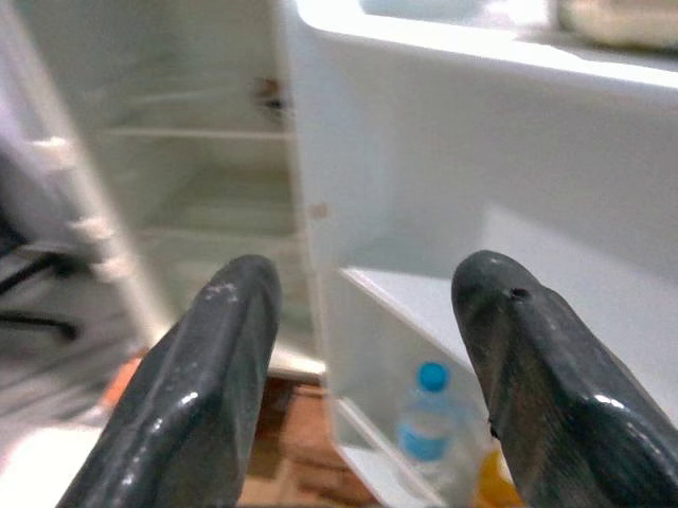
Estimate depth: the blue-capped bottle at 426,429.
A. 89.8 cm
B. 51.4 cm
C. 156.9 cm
B. 51.4 cm

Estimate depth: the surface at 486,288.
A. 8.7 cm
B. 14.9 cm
A. 8.7 cm

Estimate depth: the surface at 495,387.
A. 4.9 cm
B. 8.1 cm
B. 8.1 cm

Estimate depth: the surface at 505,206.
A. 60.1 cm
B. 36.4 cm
B. 36.4 cm

